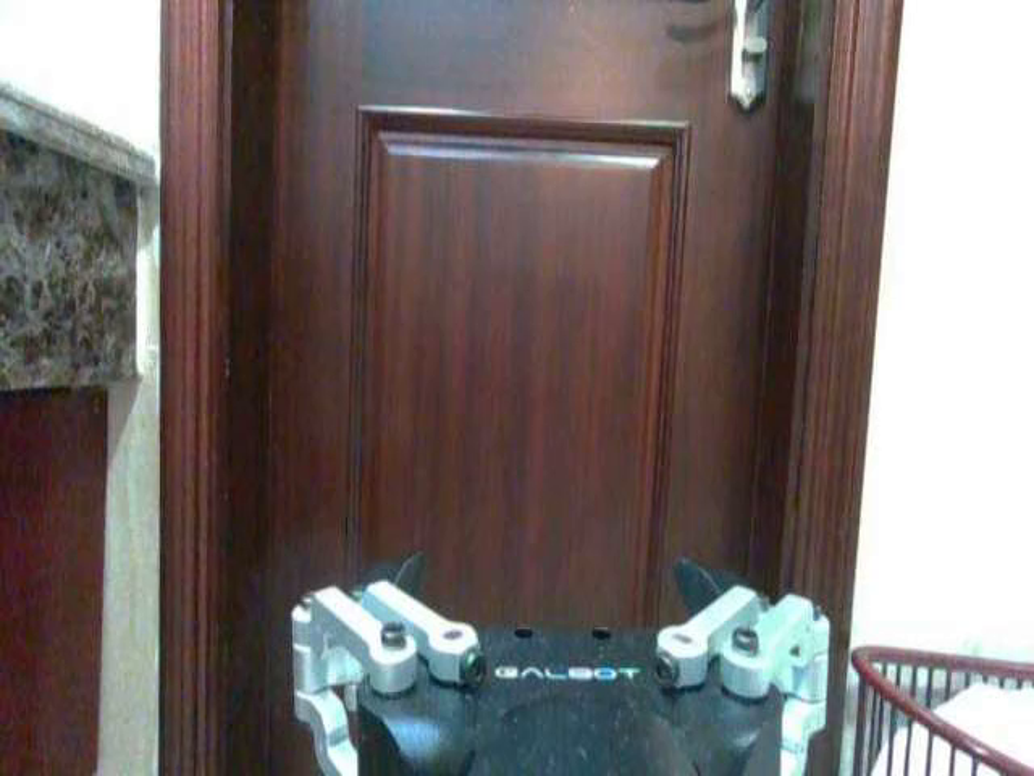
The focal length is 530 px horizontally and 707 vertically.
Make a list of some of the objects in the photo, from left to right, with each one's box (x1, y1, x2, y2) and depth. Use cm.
- brown marble countertop: [0, 94, 155, 391]; 51.9 cm
- brown wooden door: [270, 0, 779, 729]; 70.5 cm
- red wooden basket: [851, 647, 1034, 776]; 57.0 cm

